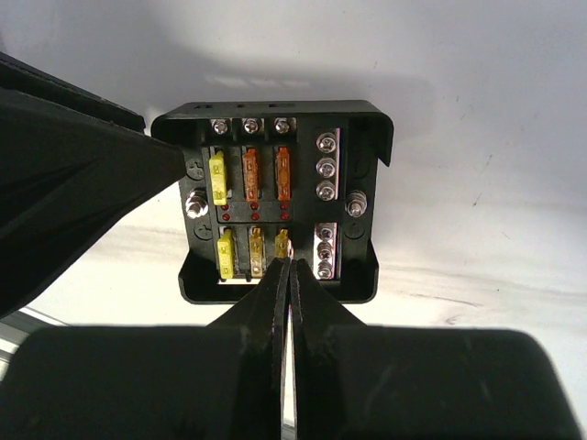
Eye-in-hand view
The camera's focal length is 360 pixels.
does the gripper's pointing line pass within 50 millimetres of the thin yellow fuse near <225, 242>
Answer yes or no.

Yes

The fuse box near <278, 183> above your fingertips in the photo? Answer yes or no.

Yes.

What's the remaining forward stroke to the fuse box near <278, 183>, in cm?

The approach depth from the fingertips to the fuse box near <278, 183> is about 2.0 centimetres.

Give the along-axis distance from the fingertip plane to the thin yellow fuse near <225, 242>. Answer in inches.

The forward offset of the thin yellow fuse near <225, 242> from the gripper's fingertips along the approach axis is 0.3 inches.

